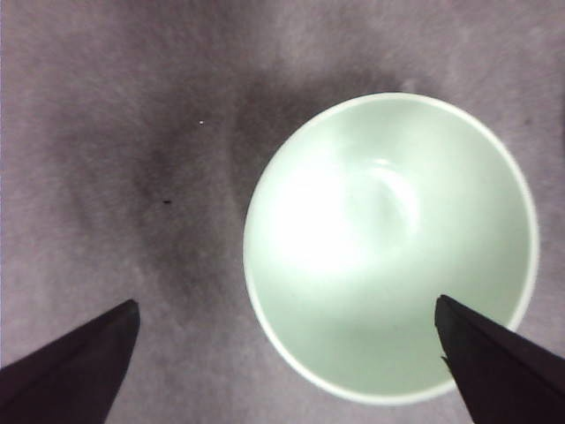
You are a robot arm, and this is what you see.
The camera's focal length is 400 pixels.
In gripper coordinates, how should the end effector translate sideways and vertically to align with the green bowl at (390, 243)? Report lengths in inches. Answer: right 2.3 inches; down 1.1 inches
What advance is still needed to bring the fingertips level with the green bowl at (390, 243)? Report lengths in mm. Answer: 108 millimeters
